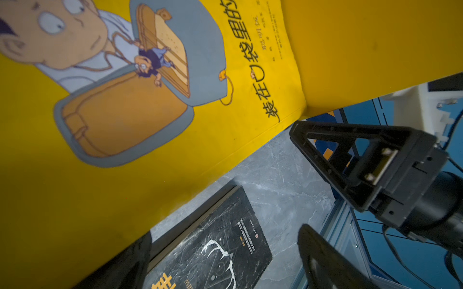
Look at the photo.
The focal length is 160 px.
**The black book @ <219, 256> - up or down from the gripper's centerline in the wrist image?
[A] up
[B] down**
[B]

**How much farther forward along the approach axis is the black book @ <219, 256> than the fingertips?
[A] 8.3 centimeters
[B] 14.6 centimeters**
[A]

